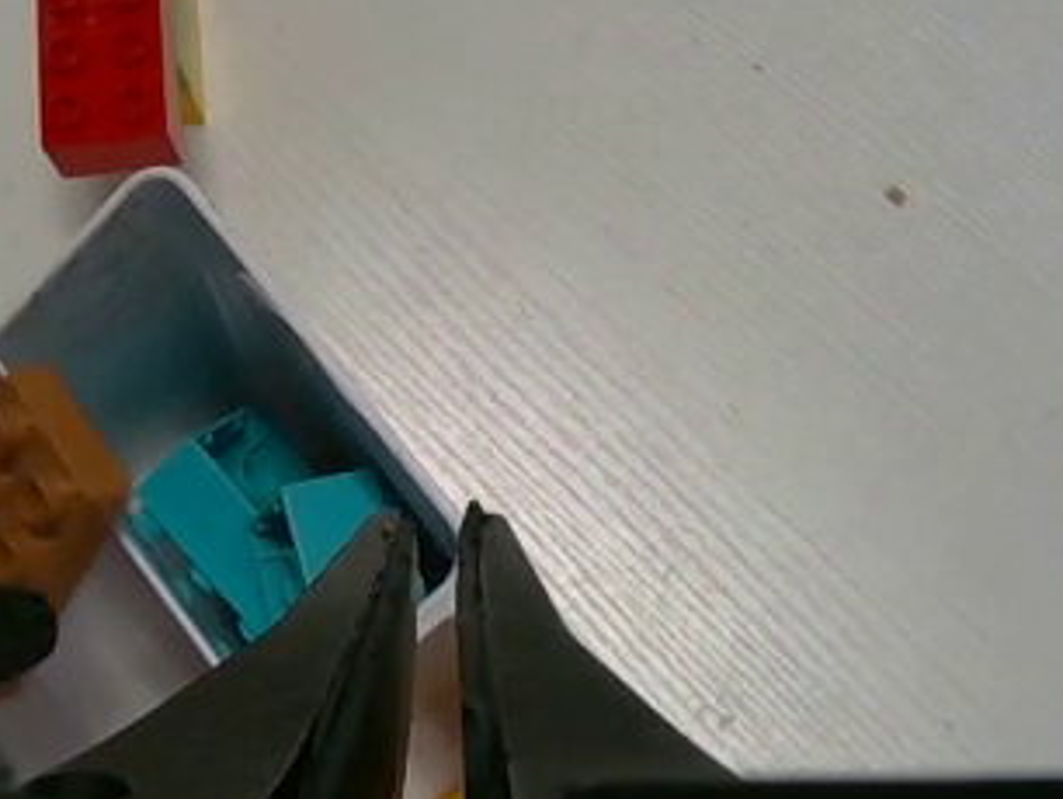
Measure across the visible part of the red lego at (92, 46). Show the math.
Real size ≈ 3.2 cm
Edges: (40, 49), (168, 42)
Apparent size = √((168 − 40)² + (49 − 42)²) = 128 px
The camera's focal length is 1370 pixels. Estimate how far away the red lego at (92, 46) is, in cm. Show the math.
Distance = focal length × real size ÷ apparent size = 1370 × 3.2 ÷ 128 = 34.2 cm
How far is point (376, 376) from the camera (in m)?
0.377
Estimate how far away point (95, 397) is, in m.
0.305
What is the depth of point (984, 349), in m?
0.379
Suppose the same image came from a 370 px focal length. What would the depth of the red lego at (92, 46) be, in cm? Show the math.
Distance = focal length × real size ÷ apparent size = 370 × 3.2 ÷ 128 = 9.2 cm
